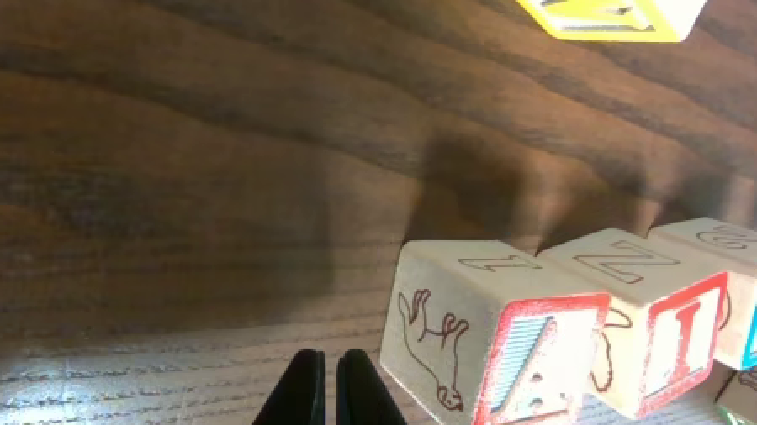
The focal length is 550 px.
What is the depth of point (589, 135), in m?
0.14
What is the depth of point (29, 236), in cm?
8.3
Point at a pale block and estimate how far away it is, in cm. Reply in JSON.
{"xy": [656, 343], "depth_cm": 11.5}
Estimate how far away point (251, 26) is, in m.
0.09
